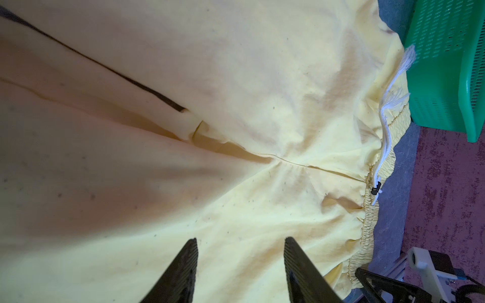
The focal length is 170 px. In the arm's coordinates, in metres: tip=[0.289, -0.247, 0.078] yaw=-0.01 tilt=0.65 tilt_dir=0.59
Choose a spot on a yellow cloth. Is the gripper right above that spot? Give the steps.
Yellow cloth: pixel (236, 105)
Spot straight below the gripper: (204, 211)
Gap right in the image ~ 0.027 m
Gap up in the image ~ 0.080 m
Image right, in the arm's axes = (cos(yaw), sin(yaw)) = (cos(-0.01), sin(-0.01)) = (1.000, -0.010)
Image up, in the arm's axes = (-sin(yaw), cos(yaw)) = (0.010, 1.000)
Move = gap right * image right + gap up * image up = 0.027 * (1.000, -0.010) + 0.080 * (0.010, 1.000) = (0.028, 0.080) m
Goal = tip + move = (0.289, -0.247) + (0.028, 0.080) = (0.317, -0.167) m
Length of the move = sqrt(0.028**2 + 0.080**2) = 0.085 m
Lined up (within 0.02 m)? 0.085 >= 0.02, so no
